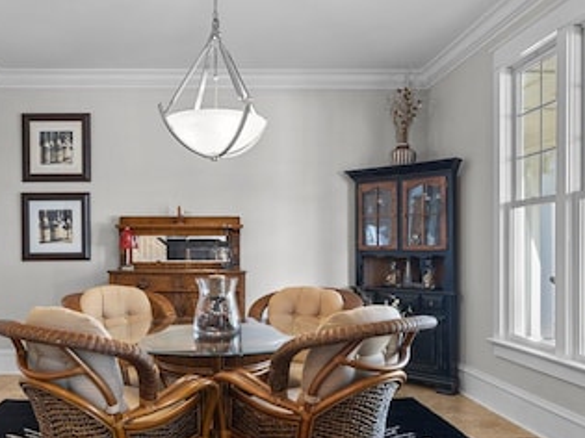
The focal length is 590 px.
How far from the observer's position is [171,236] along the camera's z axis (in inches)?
205

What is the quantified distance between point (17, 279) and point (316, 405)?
3926 millimetres

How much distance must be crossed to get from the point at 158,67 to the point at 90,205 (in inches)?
54.5

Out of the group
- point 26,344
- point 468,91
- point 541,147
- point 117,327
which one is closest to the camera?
point 26,344

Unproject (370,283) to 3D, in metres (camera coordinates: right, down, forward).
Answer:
(0.68, 0.59, 5.51)

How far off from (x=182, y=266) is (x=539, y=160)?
2800 millimetres

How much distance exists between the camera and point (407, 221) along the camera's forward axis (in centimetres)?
516

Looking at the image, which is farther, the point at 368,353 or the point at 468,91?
the point at 468,91

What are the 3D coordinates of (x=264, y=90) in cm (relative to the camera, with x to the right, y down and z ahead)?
(-28, -118, 553)

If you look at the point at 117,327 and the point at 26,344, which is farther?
the point at 117,327

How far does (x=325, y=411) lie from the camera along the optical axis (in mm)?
2152

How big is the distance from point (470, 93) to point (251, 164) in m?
1.91

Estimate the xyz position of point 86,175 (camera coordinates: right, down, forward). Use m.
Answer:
(-1.90, -0.40, 5.24)

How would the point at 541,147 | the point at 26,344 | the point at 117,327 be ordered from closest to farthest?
the point at 26,344
the point at 117,327
the point at 541,147

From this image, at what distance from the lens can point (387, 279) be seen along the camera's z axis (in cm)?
549

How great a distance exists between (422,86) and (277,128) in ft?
4.53

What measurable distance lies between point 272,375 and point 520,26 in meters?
3.07

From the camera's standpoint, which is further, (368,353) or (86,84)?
(86,84)

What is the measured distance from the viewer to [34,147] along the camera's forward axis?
204 inches

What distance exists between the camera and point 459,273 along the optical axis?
4935mm

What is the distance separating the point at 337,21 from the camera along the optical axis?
4348mm

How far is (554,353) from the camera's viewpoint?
12.3 ft

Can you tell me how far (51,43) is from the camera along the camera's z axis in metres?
4.51
